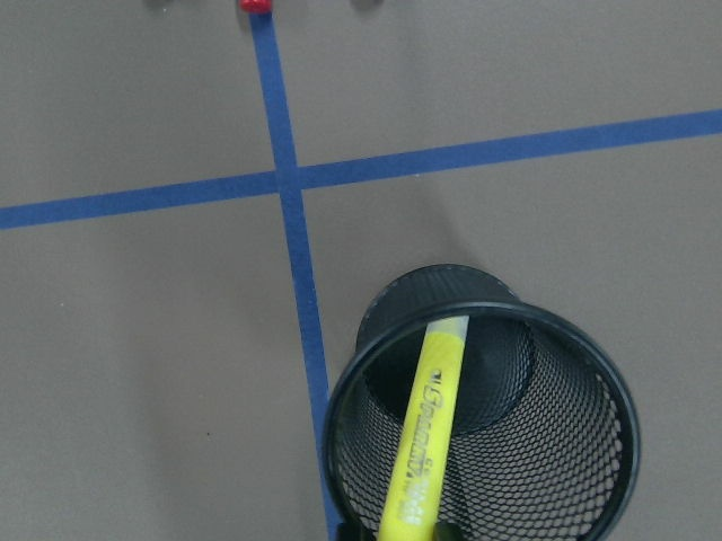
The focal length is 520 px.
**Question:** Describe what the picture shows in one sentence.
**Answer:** A yellow pen-like object with dark lettering is in or above a black mesh cup on a grey surface marked with crossing blue lines.

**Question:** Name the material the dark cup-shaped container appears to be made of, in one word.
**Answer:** Metal

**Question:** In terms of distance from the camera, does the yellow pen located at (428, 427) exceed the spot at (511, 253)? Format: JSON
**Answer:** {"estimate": false}

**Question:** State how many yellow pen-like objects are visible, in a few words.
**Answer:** Just one

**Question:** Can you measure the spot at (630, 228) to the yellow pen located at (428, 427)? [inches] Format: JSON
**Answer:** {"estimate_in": 5.2}

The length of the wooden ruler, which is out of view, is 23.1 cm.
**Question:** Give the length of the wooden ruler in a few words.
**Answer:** 23.1 cm

